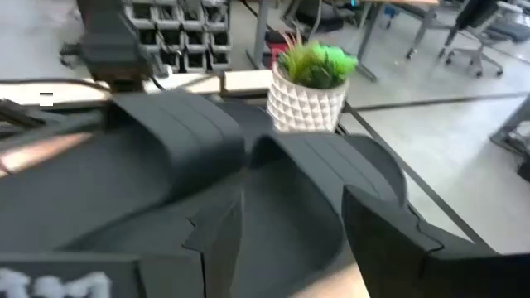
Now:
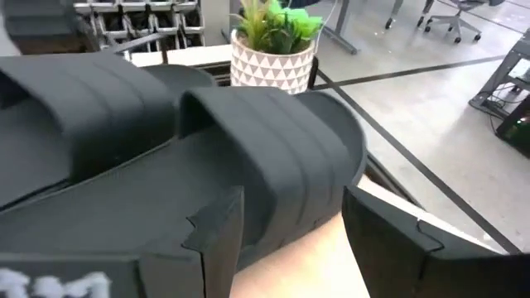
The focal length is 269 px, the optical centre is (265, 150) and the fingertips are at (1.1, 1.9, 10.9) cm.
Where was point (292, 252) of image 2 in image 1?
[342, 279]
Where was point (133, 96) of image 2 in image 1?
[217, 133]
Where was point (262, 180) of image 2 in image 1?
[332, 211]
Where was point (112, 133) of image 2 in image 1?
[201, 163]
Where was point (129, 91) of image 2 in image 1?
[213, 128]
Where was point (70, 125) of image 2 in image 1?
[176, 157]
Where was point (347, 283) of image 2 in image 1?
out of view
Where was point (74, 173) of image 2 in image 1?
[170, 196]
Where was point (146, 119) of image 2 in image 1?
[225, 152]
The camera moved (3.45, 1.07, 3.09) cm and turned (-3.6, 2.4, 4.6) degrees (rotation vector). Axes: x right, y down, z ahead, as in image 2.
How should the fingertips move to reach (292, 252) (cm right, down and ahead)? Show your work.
Match in image 1: (342, 279)
Lens distortion: small
Corrected for the turn = (342, 279) rotated by (3.6, -2.4, -4.6) degrees = (337, 252)
Parallax in x = 337 - 292 = 45 px
Pixels from centre = 337 - 265 = 72 px
Depth = (focal length × move right - pixels from centre × move ahead) / parallax = (269 × 3.45 - 72 × 3.09) / 45 = (928.05 - 222.48) / 45 = 705.57 / 45 = 15.7 cm
Right of the camera = (x - centre x) × depth / focal length = (292 - 265) × 15.7 / 269 = 1.6 cm
Down from the camera = (y - centre y) × depth / focal length = (252 - 150) × 15.7 / 269 = 6.0 cm
From the fingertips = (right, down, depth) - fingertips = (1.6, 6.0, 15.7) - (1.1, 1.9, 10.9) = (0.5, 4.1, 4.8) cm
Would the fingertips close on that exact spot? no
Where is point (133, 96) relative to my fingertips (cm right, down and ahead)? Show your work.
Match in image 1: (217, 133)
Lens distortion: small
Corrected for the turn = (217, 133) rotated by (3.6, -2.4, -4.6) degrees = (203, 120)
Parallax in x = 203 - 133 = 70 px
Pixels from centre = 203 - 265 = -62 px
Depth = (focal length × move right - pixels from centre × move ahead) / parallax = (269 × 3.45 - (-62) × 3.09) / 70 = (928.05 - (-191.58)) / 70 = 1119.63 / 70 = 16.0 cm
Right of the camera = (x - centre x) × depth / focal length = (133 - 265) × 16.0 / 269 = -7.9 cm
Down from the camera = (y - centre y) × depth / focal length = (96 - 150) × 16.0 / 269 = -3.2 cm
From the fingertips = (right, down, depth) - fingertips = (-7.9, -3.2, 16.0) - (1.1, 1.9, 10.9) = (-9.0, -5.1, 5.1) cm
Would the fingertips close on that exact spot? no
